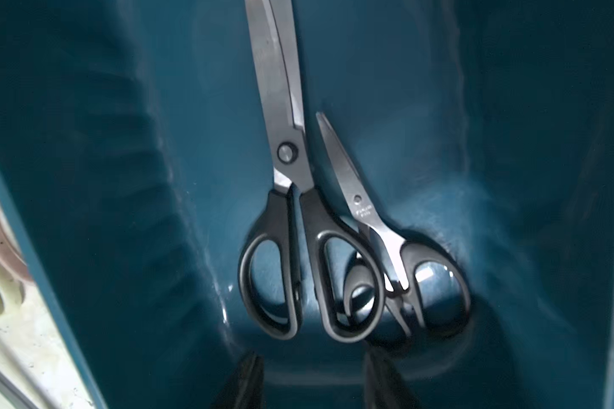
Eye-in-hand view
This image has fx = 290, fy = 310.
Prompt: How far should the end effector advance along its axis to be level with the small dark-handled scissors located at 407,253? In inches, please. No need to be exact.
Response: 2 in

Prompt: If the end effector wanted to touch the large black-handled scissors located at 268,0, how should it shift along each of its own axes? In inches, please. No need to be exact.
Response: 1 in to the left; 4 in up; 3 in forward

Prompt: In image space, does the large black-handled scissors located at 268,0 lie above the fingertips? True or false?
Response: true

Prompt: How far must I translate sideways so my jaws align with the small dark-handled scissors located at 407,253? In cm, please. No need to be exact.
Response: 5 cm to the right

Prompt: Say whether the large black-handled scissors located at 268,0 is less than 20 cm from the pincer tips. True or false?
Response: true

